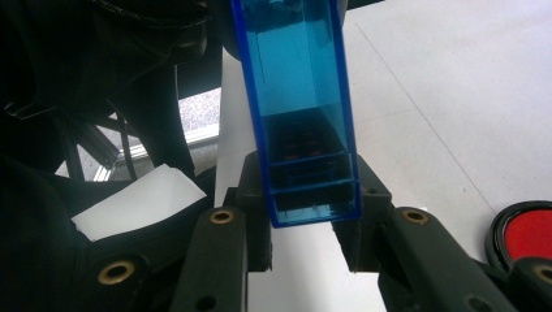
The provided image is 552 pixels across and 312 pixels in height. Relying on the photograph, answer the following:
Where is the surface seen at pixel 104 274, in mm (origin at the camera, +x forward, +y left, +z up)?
(57, 35, -24)

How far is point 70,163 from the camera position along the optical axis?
3.711 ft

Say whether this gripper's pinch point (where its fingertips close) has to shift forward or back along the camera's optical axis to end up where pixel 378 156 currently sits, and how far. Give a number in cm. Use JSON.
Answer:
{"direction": "forward", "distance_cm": 12.4}

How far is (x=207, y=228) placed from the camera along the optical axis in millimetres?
67

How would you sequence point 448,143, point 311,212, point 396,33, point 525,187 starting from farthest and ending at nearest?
point 396,33 → point 448,143 → point 525,187 → point 311,212

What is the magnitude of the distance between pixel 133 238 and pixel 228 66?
0.251 meters

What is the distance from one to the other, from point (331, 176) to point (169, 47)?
10.56 inches

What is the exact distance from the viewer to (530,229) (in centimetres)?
16.3

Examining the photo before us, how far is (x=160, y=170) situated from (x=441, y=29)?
371 mm

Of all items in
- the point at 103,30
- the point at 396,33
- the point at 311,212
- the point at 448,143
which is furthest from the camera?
the point at 396,33

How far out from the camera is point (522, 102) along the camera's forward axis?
239 millimetres

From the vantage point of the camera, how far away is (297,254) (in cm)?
19.7

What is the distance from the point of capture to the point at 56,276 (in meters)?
0.207

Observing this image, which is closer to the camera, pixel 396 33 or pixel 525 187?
pixel 525 187

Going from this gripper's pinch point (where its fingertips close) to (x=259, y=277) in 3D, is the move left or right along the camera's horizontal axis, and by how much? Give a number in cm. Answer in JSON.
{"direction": "left", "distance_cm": 2.0}

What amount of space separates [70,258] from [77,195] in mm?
91

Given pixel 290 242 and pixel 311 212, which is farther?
pixel 290 242

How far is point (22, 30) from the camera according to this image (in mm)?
228

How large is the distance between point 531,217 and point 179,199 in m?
0.280

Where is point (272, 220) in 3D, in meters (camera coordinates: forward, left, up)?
(0.078, 0.001, -0.018)

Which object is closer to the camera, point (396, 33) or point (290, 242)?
point (290, 242)

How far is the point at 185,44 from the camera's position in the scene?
315 mm

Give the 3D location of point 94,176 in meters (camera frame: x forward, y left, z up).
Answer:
(1.309, 0.844, -0.096)

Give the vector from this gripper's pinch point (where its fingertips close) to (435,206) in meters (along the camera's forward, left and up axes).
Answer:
(0.084, -0.103, -0.029)

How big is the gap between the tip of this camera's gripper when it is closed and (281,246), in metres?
0.109

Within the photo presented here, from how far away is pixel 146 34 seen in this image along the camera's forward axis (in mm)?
261

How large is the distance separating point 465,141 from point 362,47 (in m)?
0.179
